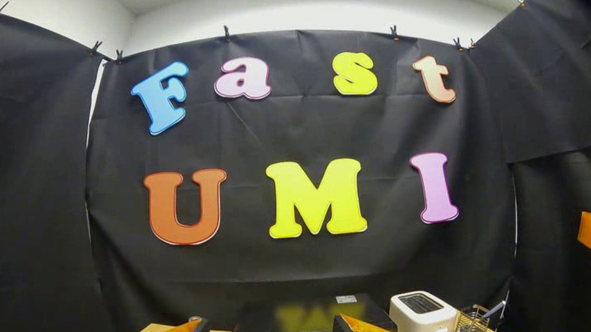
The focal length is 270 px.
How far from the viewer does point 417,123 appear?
978 mm

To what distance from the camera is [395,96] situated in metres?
1.038

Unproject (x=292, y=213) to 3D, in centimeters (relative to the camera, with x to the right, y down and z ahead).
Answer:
(-1.1, 18.8, 90.4)

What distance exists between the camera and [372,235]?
2.892ft

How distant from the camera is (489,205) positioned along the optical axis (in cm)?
84.0

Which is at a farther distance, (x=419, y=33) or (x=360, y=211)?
(x=419, y=33)

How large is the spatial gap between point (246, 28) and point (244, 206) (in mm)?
1002

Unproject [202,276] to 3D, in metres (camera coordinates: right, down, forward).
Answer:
(-0.325, 0.430, 0.799)

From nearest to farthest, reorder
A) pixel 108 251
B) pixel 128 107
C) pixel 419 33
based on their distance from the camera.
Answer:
pixel 108 251, pixel 128 107, pixel 419 33

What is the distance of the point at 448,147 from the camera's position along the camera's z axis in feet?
3.016

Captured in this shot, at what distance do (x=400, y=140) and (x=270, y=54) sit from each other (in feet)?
2.229

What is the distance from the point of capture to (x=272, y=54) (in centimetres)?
107.5

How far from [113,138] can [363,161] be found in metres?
0.992

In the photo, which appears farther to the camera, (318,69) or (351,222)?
(318,69)

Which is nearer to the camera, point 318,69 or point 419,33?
point 318,69

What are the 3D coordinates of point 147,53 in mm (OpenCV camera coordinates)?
(-684, -655, 1020)

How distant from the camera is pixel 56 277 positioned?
0.515 meters

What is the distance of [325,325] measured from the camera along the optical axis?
0.413 m

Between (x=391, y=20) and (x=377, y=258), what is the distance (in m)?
1.432

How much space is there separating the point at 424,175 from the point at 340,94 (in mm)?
489

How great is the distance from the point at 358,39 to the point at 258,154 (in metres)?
0.825

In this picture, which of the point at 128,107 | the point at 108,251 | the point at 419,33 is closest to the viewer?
the point at 108,251

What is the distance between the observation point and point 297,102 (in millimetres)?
1020
